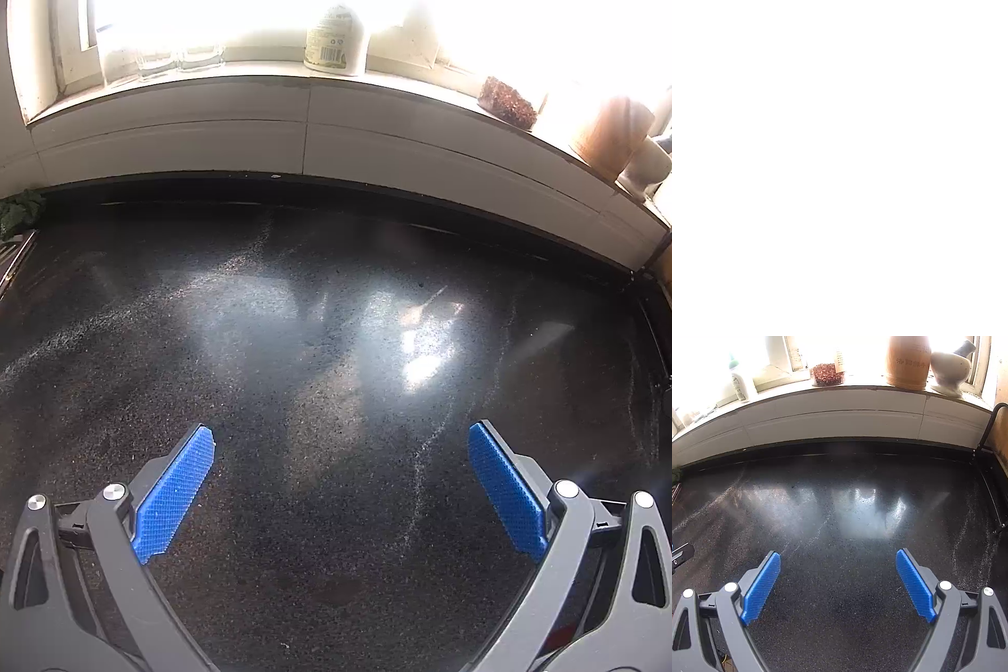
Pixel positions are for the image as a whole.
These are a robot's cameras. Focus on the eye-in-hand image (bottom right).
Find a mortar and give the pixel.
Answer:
(950, 367)

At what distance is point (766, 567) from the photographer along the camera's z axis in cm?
9.1

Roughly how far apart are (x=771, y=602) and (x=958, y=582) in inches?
13.39

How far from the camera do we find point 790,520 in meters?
0.33

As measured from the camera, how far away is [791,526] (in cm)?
32.0

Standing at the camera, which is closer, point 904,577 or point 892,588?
point 904,577

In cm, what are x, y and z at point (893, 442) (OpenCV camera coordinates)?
(12.8, -15.0, 37.2)

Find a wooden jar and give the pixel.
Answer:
(908,359)

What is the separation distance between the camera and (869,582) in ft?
0.82

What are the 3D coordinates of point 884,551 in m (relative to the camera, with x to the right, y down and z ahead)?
(0.078, 0.082, 0.276)

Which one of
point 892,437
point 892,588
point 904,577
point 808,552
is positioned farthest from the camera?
point 892,437

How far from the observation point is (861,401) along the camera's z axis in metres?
0.31

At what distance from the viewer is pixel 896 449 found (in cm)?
39.0

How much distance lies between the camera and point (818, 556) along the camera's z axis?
283 millimetres

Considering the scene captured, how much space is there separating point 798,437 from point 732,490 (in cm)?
23.4

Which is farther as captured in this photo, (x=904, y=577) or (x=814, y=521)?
(x=814, y=521)

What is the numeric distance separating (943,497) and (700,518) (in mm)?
633

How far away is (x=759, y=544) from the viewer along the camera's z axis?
30.3 cm

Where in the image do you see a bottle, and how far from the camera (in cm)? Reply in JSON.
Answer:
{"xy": [739, 384], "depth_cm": 27.1}

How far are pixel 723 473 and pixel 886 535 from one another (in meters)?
0.51
